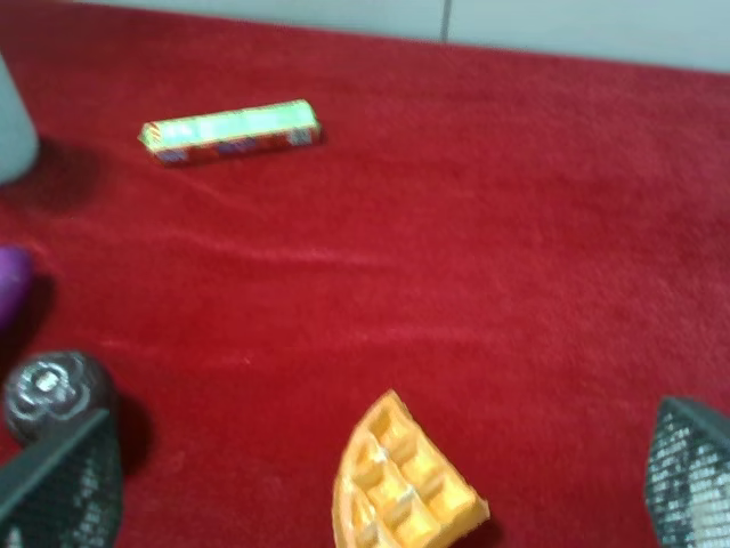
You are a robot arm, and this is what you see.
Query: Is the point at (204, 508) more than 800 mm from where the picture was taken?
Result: No
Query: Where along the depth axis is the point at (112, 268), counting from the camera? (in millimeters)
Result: 480
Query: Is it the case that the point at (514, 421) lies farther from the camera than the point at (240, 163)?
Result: No
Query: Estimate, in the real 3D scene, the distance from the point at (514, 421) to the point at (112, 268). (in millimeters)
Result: 287
